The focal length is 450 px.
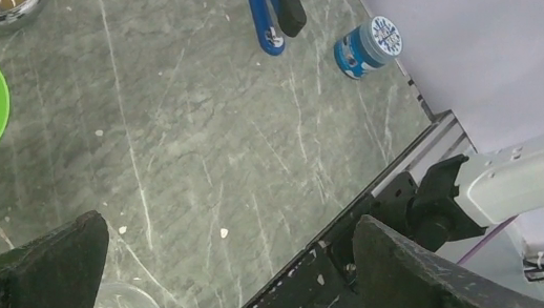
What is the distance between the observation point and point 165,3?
0.510 meters

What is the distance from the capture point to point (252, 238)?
488mm

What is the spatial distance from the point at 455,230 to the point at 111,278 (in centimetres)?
34.6

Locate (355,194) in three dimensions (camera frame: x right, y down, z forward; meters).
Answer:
(0.108, 0.054, 0.596)

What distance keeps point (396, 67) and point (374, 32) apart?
5.64 inches

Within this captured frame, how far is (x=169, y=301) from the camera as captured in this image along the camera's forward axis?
41.6 cm

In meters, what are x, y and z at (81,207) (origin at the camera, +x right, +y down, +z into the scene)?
(-0.170, 0.048, 0.394)

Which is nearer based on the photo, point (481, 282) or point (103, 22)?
point (481, 282)

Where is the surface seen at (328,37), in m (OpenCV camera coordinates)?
(0.079, -0.166, 0.658)

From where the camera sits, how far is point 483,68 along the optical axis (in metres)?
0.713

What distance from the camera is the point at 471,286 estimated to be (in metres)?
0.088

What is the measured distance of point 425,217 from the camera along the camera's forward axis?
0.496 metres

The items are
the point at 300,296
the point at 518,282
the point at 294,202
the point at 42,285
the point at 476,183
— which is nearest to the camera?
the point at 42,285

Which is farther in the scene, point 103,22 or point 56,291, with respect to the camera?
point 103,22

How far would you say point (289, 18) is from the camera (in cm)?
54.2

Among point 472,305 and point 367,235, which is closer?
point 472,305

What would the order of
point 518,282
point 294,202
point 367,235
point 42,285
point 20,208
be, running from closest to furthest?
1. point 42,285
2. point 367,235
3. point 20,208
4. point 294,202
5. point 518,282

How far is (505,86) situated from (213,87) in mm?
460

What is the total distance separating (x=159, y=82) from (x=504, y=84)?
1.718 ft

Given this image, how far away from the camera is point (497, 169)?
0.442m

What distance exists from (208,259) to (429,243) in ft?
0.792

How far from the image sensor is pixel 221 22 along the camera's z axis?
1.803 feet

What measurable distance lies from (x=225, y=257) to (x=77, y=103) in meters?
0.209
